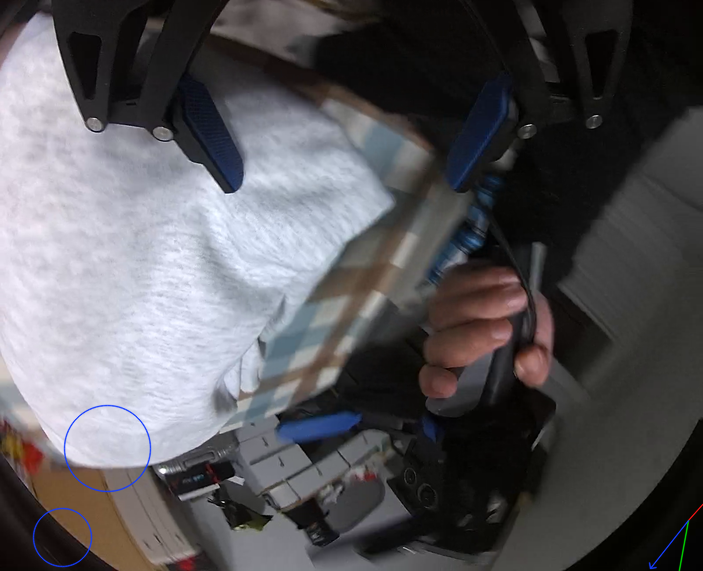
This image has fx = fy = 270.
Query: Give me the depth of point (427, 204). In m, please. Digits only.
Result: 0.418
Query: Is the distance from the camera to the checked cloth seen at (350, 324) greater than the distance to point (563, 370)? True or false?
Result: false
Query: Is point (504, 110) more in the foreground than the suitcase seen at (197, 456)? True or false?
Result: true
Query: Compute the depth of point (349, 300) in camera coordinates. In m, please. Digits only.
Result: 0.473
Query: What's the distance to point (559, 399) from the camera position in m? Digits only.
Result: 2.052
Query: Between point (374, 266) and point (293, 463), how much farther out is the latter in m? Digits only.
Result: 0.773
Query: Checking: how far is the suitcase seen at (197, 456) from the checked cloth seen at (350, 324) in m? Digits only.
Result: 0.995
